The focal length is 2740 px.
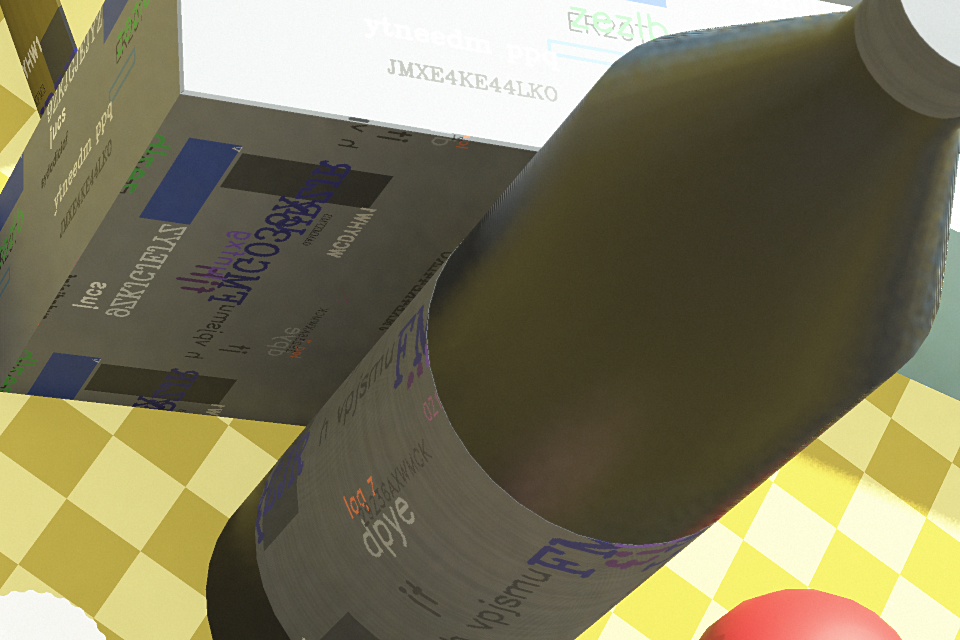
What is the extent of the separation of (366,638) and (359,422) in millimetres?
61

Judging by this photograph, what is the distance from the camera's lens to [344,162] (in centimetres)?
65.1

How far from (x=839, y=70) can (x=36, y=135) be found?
0.288 m

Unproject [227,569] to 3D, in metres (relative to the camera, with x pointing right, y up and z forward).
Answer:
(-0.067, -0.066, 0.728)

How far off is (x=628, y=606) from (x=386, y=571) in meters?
0.158

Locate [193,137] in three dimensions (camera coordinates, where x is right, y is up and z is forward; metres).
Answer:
(-0.067, 0.042, 0.636)

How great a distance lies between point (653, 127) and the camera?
54.8 cm

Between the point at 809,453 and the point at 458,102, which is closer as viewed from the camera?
the point at 458,102

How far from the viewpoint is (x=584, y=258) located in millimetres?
554

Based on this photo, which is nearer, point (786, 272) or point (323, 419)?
point (786, 272)

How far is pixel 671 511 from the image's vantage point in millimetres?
601

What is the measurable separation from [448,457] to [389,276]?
9.8cm

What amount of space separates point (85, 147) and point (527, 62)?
11.5 centimetres

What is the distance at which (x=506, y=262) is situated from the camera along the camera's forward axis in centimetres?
58.3

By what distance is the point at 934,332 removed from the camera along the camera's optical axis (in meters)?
0.858

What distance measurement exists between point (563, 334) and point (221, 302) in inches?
6.47

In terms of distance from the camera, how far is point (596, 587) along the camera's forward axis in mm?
638

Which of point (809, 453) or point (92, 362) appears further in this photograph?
point (809, 453)

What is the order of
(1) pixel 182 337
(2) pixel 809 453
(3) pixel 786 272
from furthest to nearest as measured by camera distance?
(2) pixel 809 453, (1) pixel 182 337, (3) pixel 786 272

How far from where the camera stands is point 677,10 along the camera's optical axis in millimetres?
693

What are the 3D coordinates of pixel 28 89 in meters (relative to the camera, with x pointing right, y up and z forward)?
(-0.131, 0.067, 0.794)

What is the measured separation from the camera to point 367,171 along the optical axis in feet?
2.151

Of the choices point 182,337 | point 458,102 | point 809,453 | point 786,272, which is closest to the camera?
point 786,272
